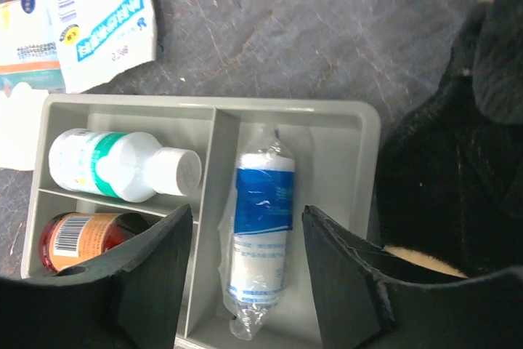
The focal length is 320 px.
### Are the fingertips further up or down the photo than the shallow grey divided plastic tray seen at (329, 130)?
down

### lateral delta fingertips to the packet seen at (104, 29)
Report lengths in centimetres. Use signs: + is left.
+10.4

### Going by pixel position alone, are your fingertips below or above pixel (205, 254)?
above

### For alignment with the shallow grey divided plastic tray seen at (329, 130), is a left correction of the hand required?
no

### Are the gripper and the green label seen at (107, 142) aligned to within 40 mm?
no

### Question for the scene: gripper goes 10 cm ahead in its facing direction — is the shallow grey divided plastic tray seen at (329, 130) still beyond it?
no

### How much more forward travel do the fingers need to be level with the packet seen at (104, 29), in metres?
0.144

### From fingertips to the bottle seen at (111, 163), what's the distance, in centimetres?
9.2

